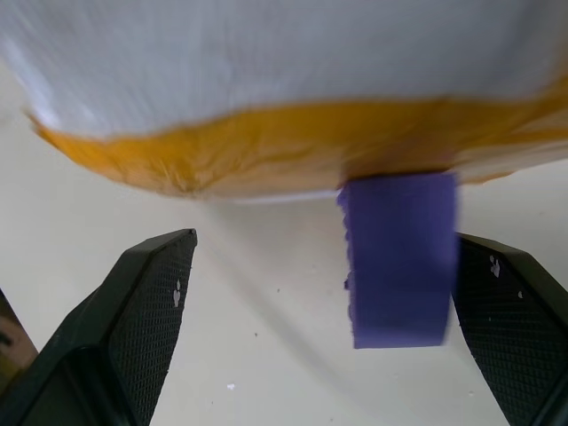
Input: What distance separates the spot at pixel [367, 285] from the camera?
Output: 8.1 cm.
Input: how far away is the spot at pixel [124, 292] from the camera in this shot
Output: The spot at pixel [124, 292] sits about 6.6 cm away.
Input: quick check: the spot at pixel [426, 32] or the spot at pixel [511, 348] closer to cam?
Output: Should be the spot at pixel [426, 32].
